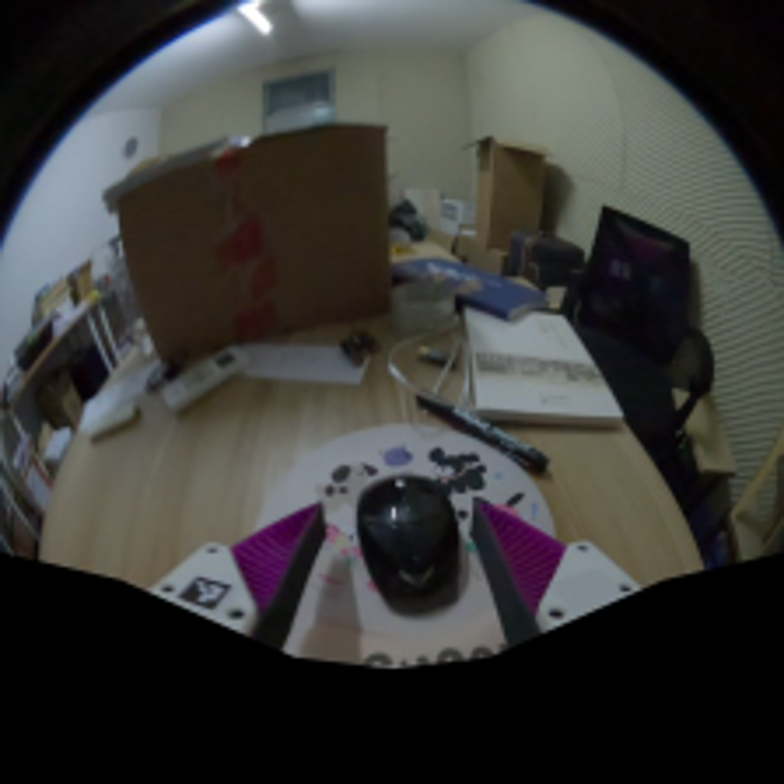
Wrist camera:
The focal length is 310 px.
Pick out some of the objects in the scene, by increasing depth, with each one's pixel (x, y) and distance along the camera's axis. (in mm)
round mouse pad: [341, 617]; 158 mm
black computer mouse: [407, 526]; 159 mm
black marker pen: [523, 453]; 248 mm
white remote control: [180, 393]; 332 mm
large cardboard box: [239, 239]; 348 mm
white paper sheet: [267, 358]; 409 mm
clear plastic container: [425, 306]; 414 mm
blue book: [477, 288]; 502 mm
large cardboard box: [509, 176]; 1490 mm
white box: [456, 215]; 2821 mm

